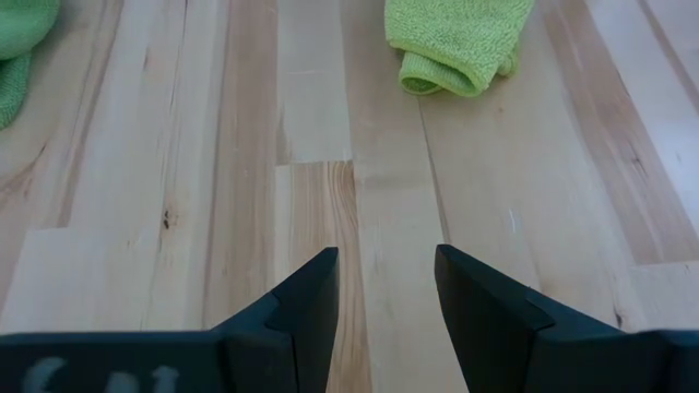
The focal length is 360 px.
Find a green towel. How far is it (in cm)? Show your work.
Pixel: (454, 34)
Edge pixels: (398, 48), (516, 48)
Size in the image = 516 - 398 = 118 px
Actual size ~ 6.7 cm
Depth = focal length * actual size / size in the image = 360 * 6.7 / 118 = 20.4 cm
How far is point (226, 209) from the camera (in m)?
0.19
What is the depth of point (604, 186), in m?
0.20
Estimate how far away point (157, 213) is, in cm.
18.9
